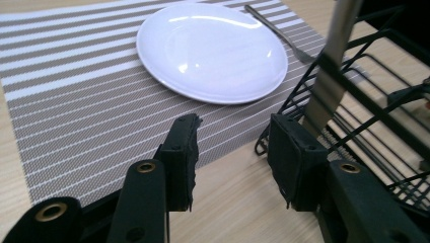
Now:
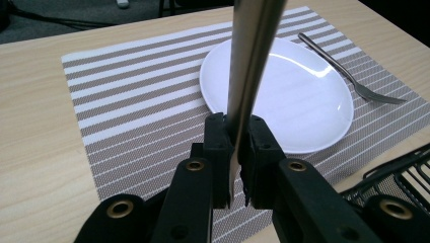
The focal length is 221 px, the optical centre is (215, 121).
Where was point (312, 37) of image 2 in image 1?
[258, 9]
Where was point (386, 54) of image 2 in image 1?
[327, 25]
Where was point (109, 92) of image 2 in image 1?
[40, 52]
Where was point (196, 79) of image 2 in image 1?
[133, 43]
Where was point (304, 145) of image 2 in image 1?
[237, 97]
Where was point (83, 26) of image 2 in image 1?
hidden
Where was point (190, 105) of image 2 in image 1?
[126, 65]
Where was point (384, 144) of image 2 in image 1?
hidden
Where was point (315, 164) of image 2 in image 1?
[249, 116]
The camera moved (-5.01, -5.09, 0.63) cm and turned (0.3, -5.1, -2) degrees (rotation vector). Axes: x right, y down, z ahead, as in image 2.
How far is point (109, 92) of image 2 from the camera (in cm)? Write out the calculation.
In image 1: (40, 52)
Lens distortion: small
Corrected for the turn = (40, 52) rotated by (-0.3, 5.1, 2) degrees = (72, 52)
Shift in y = 52 - 92 = -40 px
Pixels from centre = 52 - 121 = -69 px
Depth = (focal length · move down - pixels from centre · move ahead) / shift = (221 · (-5.09) - (-69) · 0.63) / (-40) = (-1124.89 - (-43.47)) / (-40) = -1081.42 / (-40) = 27.0 cm
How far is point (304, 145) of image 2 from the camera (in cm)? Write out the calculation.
In image 1: (237, 97)
Lens distortion: small
Corrected for the turn = (237, 97) rotated by (-0.3, 5.1, 2) degrees = (258, 99)
Shift in x = 258 - 304 = -46 px
Pixels from centre = 258 - 215 = 43 px
Depth = (focal length · move right - pixels from centre · move ahead) / shift = (221 · (-5.01) - 43 · 0.63) / (-46) = (-1107.21 - 27.09) / (-46) = -1134.3 / (-46) = 24.7 cm
